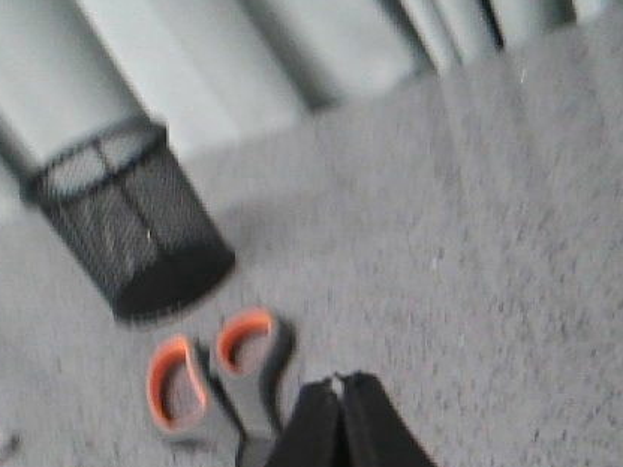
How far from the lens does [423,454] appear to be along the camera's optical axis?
87 mm

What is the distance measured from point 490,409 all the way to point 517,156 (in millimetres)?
193

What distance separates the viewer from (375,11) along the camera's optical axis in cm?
60.8

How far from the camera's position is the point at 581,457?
242 millimetres

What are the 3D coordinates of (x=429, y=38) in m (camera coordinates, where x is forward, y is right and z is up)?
(0.596, 0.096, 0.159)

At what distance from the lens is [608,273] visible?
12.15 inches

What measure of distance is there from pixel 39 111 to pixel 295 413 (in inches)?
24.80

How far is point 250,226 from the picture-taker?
493 mm

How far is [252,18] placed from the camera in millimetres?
620

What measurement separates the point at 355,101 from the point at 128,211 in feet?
0.971

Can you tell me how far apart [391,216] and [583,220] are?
0.115 m

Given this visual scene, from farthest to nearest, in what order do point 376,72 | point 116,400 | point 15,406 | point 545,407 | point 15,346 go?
point 376,72
point 15,346
point 15,406
point 116,400
point 545,407

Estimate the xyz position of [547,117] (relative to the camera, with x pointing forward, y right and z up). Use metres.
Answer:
(0.449, 0.146, 0.072)

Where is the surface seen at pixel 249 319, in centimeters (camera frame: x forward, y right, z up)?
(37.6, -3.2, -4.4)

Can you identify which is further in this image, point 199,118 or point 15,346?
point 199,118

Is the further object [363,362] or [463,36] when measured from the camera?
[463,36]

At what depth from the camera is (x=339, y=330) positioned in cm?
35.6

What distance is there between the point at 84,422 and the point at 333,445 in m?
0.322

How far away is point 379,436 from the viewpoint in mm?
91

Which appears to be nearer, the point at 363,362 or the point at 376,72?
the point at 363,362

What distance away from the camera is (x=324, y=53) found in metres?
0.640

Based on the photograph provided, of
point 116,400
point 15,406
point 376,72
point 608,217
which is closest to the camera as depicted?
point 608,217

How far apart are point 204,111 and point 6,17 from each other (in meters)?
0.178
